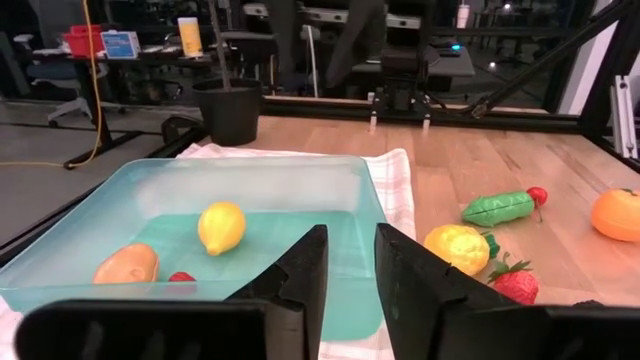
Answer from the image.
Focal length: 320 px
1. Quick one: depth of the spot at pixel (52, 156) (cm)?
243.2 cm.
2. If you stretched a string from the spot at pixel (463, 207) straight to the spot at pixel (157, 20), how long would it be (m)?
3.545 m.
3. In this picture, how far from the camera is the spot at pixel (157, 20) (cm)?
304.7 cm.
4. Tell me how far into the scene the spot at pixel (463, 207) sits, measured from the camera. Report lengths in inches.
15.4 in.
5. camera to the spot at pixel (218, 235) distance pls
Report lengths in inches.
11.4 in.
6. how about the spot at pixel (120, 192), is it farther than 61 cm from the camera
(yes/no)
No.
